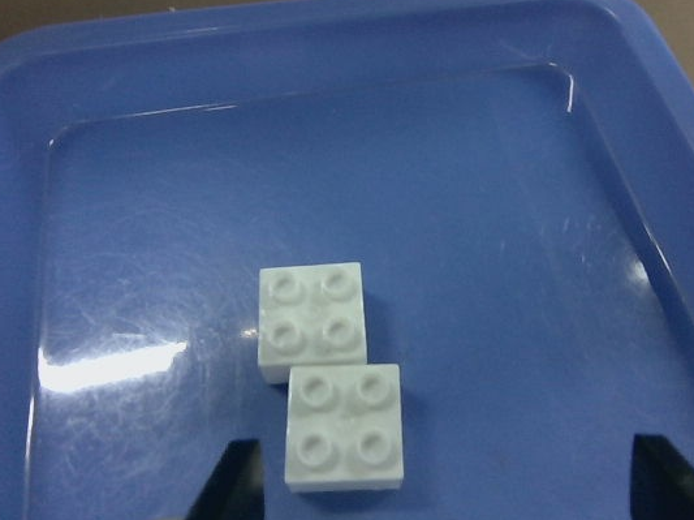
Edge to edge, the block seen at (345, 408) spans 31 mm.
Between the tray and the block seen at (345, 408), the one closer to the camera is the block.
